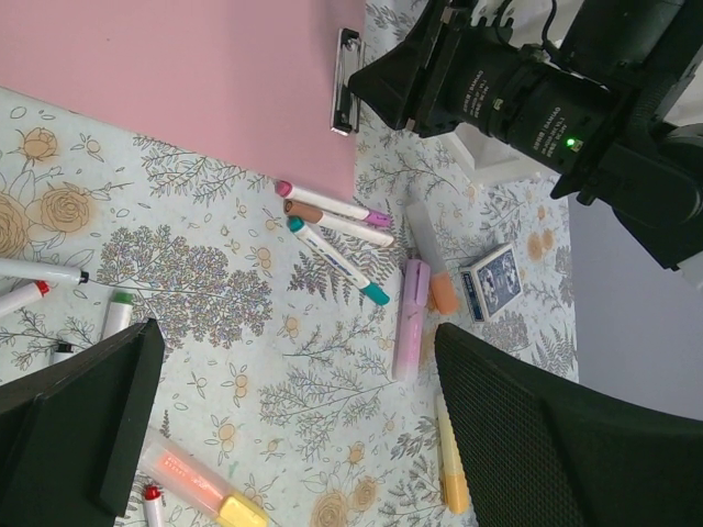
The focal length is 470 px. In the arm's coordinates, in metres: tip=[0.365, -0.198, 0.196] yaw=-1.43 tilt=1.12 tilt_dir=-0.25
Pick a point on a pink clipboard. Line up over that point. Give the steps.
Pink clipboard: at (204, 74)
Where the gripper would land: (112, 323)
Gap right in the picture ≈ 0.054 m
Gap up in the picture ≈ 0.180 m
Picture right, in the arm's axes = (cos(yaw), sin(yaw)) = (cos(-1.43), sin(-1.43)) = (0.140, -0.990)
Picture up, in the arm's axes = (-sin(yaw), cos(yaw)) = (0.990, 0.140)
Move = gap right × picture right + gap up × picture up = 0.054 × (0.140, -0.990) + 0.180 × (0.990, 0.140) = (0.186, -0.028) m
Goal = tip + move = (0.365, -0.198) + (0.186, -0.028) = (0.551, -0.226) m
Distance to move = √(0.186² + (-0.028)²) = 0.188 m
Lined up to begin with (within 0.02 m)? 0.188 ≥ 0.02, so no
